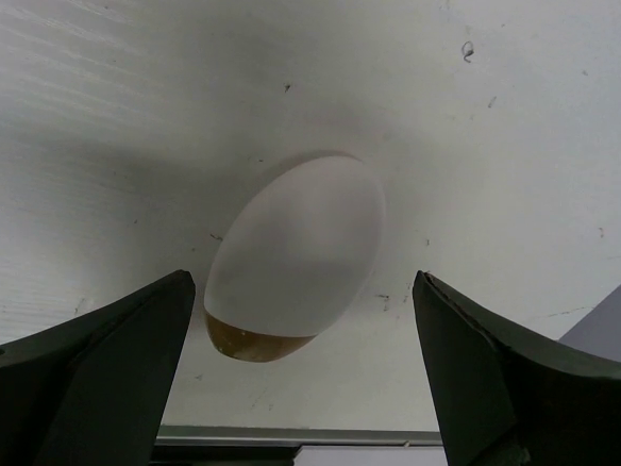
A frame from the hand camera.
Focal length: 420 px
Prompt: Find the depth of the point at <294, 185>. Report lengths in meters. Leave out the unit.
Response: 0.154

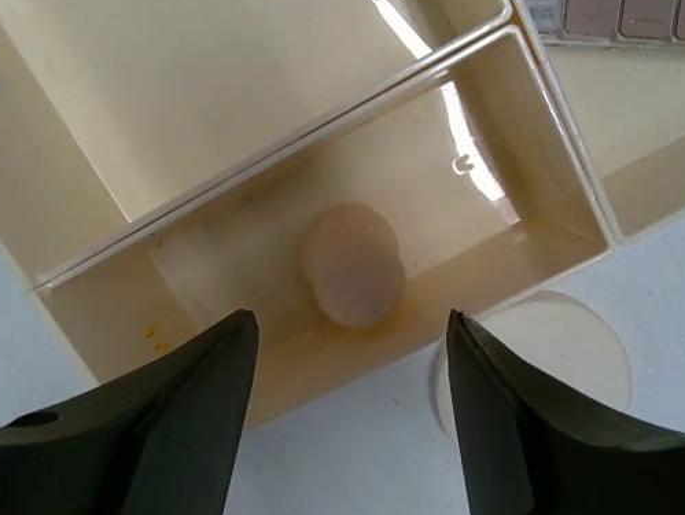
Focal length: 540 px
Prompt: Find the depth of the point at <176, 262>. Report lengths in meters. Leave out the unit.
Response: 0.239

